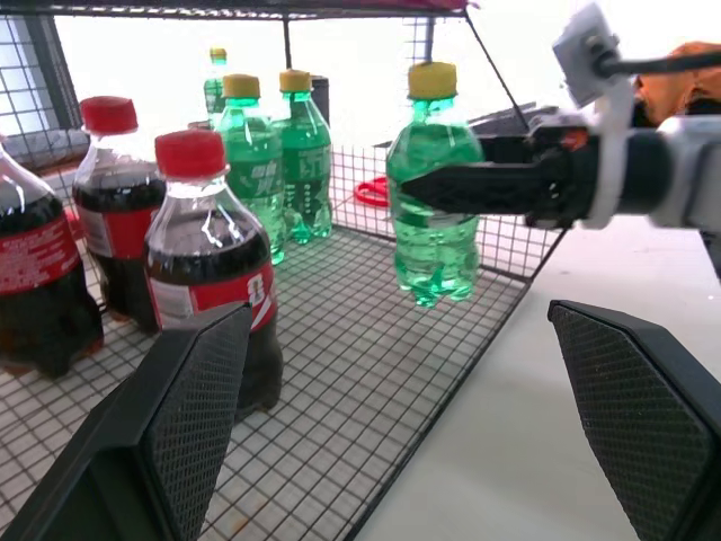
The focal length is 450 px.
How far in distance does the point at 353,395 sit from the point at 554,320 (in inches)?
7.45

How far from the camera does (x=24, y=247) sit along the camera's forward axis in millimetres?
235

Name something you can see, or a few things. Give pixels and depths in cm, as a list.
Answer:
- bottle [436, 255]: 29.6 cm

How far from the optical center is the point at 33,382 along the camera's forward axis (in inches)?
10.90

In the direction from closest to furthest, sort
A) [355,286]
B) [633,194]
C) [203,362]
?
1. [203,362]
2. [633,194]
3. [355,286]

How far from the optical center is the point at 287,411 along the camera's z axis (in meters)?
0.26

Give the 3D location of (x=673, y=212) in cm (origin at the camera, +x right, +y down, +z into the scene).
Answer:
(17.0, -3.3, 23.9)

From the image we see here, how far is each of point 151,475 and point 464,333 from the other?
11.35 inches

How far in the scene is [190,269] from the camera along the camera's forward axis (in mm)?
202

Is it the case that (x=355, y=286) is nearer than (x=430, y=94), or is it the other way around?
(x=430, y=94)

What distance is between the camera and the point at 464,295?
0.32 meters

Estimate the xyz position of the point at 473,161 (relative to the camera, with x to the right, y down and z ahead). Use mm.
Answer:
(69, -67, 269)

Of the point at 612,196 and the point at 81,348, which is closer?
the point at 612,196

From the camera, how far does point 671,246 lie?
1.505 ft

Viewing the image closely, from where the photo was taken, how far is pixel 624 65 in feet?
0.64

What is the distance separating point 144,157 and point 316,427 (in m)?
0.19

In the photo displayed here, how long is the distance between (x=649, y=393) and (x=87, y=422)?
8.3 centimetres

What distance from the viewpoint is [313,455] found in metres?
0.23
